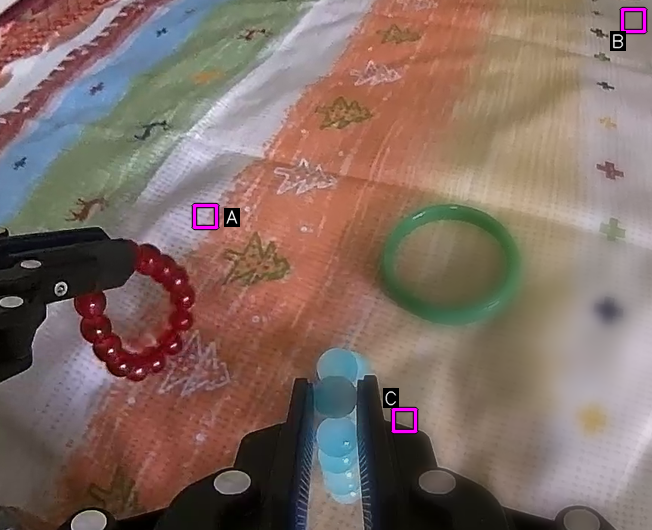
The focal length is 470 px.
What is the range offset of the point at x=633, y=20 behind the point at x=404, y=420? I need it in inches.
7.9 inches

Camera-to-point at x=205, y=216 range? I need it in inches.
10.9 inches

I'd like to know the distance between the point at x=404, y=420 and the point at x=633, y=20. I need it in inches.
20.3 inches

